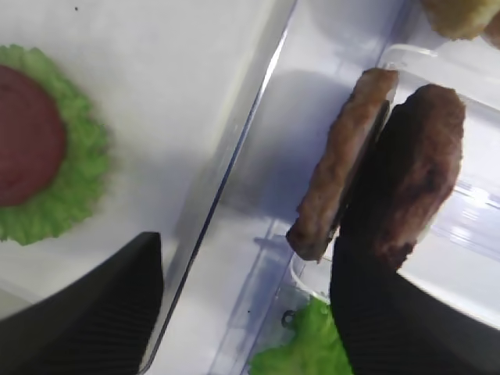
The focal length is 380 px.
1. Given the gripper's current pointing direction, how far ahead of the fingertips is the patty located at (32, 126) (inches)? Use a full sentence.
Along the tool axis, the patty located at (32, 126) sits beyond the tool tip by 4.1 in.
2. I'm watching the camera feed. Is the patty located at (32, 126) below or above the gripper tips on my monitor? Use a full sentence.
In the image, the patty located at (32, 126) is above the gripper tips.
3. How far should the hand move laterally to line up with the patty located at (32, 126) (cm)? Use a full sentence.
The lateral shift required before the jaws line up with the patty located at (32, 126) is 12.1 cm left.
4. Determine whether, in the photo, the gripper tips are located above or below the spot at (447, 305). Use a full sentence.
In the photo, the gripper tips are above the spot at (447, 305).
